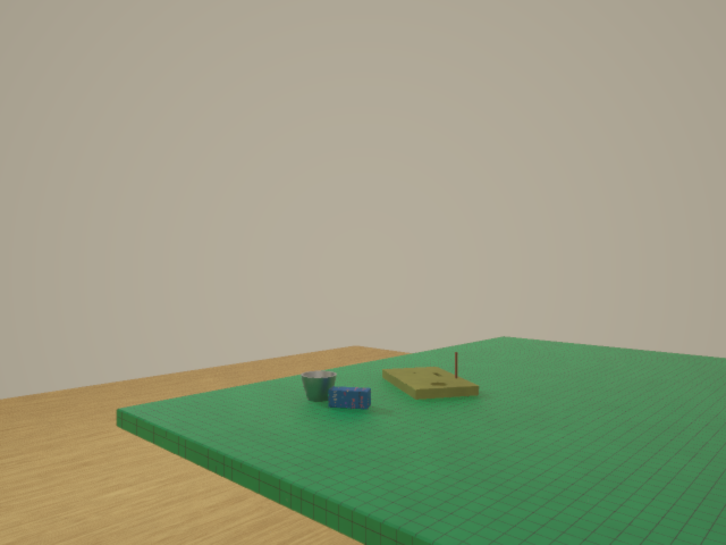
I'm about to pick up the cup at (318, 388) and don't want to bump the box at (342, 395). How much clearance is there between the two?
1 centimeter
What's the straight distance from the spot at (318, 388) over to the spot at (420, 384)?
18 centimeters
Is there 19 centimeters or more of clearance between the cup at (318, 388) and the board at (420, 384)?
no
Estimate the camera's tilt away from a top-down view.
89°
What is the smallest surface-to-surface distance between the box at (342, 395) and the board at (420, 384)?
8 centimeters
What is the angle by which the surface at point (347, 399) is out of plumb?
0°
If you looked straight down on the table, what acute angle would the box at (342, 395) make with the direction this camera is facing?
78°
